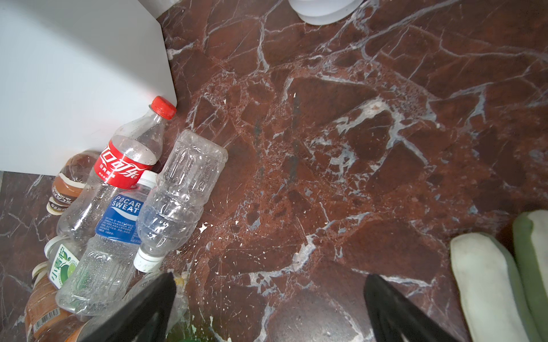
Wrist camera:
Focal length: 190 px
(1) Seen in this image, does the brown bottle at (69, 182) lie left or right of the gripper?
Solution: left
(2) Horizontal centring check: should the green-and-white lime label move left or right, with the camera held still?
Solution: right
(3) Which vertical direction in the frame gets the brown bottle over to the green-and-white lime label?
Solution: down
